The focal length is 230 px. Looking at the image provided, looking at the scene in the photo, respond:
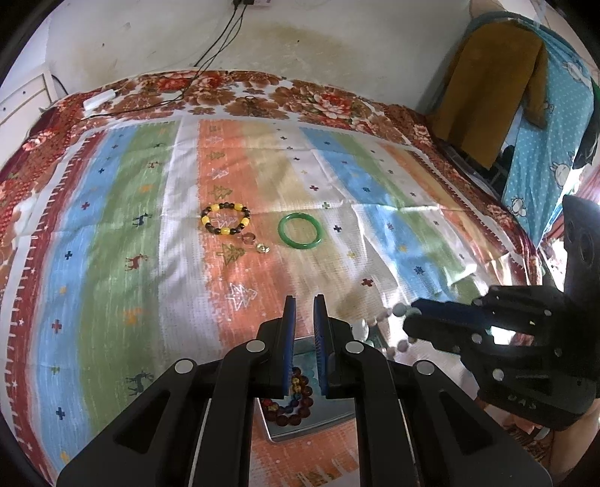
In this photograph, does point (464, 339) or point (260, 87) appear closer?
point (464, 339)

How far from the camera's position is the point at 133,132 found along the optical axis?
1.437 ft

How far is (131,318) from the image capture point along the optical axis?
0.20 metres

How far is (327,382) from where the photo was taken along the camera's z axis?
65 millimetres

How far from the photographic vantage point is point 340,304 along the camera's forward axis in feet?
1.03

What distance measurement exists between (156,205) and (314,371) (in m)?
0.34

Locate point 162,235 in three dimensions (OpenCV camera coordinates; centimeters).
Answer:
(-20.8, -1.7, 29.4)

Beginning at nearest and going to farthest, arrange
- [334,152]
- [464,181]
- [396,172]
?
[334,152] < [396,172] < [464,181]

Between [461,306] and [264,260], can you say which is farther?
[264,260]

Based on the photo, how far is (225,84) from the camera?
711 mm

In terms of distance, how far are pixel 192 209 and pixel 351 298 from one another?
11.31 inches

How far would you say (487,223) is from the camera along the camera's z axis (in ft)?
2.25

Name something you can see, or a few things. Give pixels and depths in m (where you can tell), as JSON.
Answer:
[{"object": "metal tray", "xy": [311, 425], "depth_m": 0.193}, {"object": "striped cloth", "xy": [124, 209], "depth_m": 0.296}, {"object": "dark red bead bracelet", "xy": [291, 406]}]

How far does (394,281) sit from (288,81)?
0.93 metres

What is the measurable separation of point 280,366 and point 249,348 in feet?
0.04

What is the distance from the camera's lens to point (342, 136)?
0.74m

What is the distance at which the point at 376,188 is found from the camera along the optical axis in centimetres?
55.2

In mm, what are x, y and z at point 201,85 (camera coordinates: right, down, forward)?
(-398, -628, 668)
